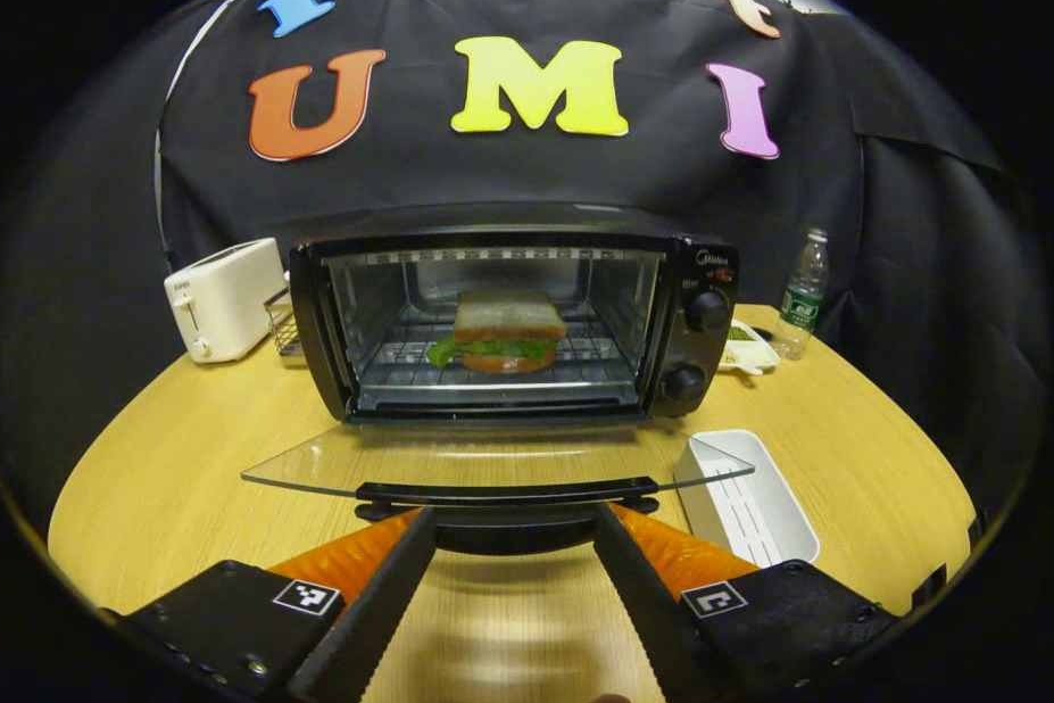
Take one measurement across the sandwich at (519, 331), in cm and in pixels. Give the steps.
True size ≈ 9.4 cm
Edges: (453, 331), (566, 331)
Apparent size = 566 − 453 = 113 px
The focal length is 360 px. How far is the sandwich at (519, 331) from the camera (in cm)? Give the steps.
Depth = focal length × true size / apparent size = 360 × 9.4 / 113 = 29.9 cm
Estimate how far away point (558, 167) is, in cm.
54.6
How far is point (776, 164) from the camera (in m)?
0.522
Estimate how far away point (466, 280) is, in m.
0.452
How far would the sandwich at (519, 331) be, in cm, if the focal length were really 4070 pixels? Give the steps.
Depth = focal length × true size / apparent size = 4070 × 9.4 / 113 = 338.6 cm
